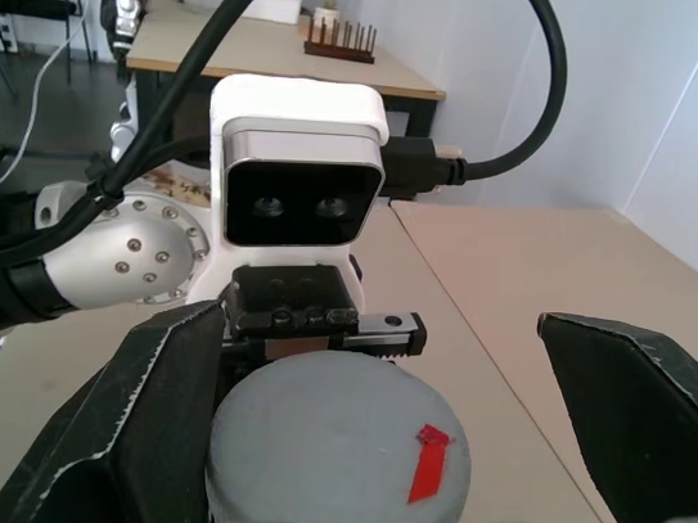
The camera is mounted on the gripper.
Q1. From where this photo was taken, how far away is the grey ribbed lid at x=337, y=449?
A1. approximately 0.094 m

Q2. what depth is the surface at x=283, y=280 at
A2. approximately 0.159 m

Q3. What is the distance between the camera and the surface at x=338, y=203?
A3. approximately 0.146 m

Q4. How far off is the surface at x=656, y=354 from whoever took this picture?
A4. approximately 0.071 m

